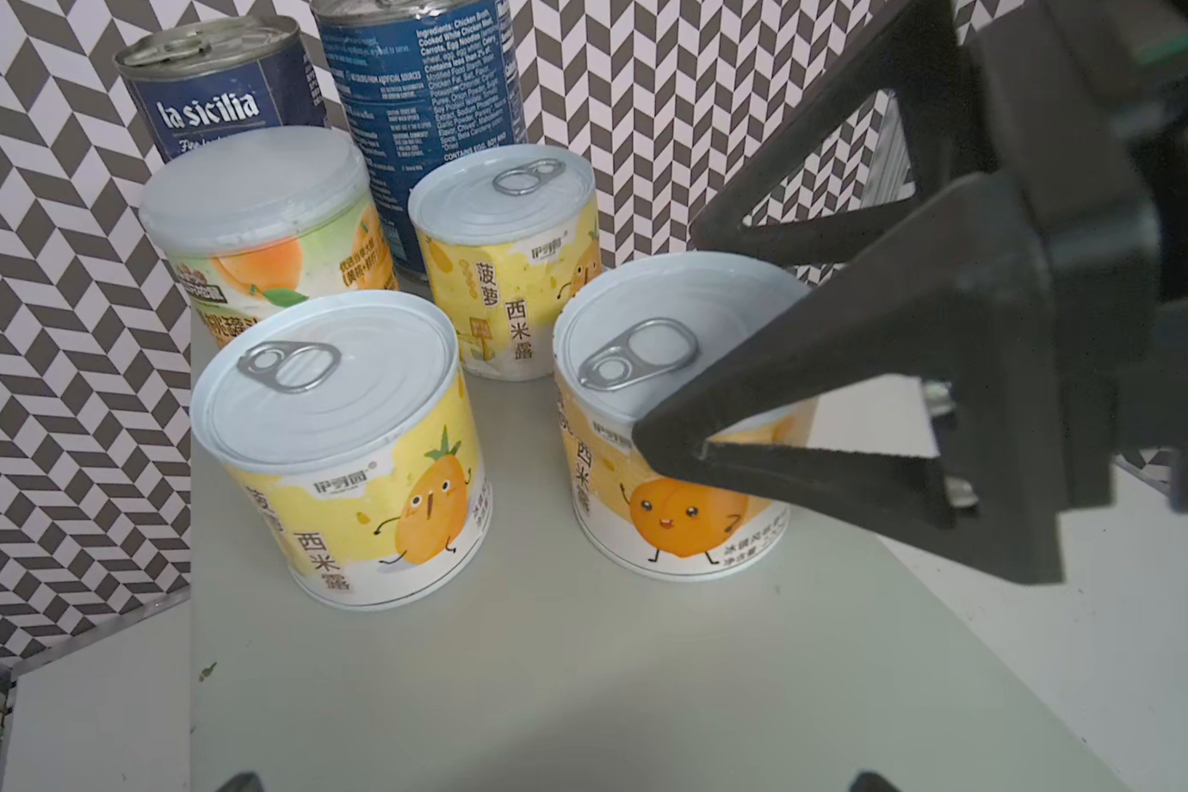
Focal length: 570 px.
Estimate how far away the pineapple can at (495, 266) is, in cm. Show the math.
Physical size ~ 7.0 cm
Edges: (429, 280), (598, 246)
Size in pixels = sqrt((598 - 429)**2 + (280 - 246)**2) = 172 px
Depth = focal length * physical size / size in pixels = 570 * 7.0 / 172 = 23.2 cm
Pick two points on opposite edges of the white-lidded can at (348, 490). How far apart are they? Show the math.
Physical size ~ 9.6 cm
Edges: (305, 303), (375, 607)
Size in pixels = sqrt((375 - 305)**2 + (607 - 303)**2) = 312 px
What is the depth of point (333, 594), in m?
0.183
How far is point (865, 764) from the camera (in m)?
0.143
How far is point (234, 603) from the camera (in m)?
0.192
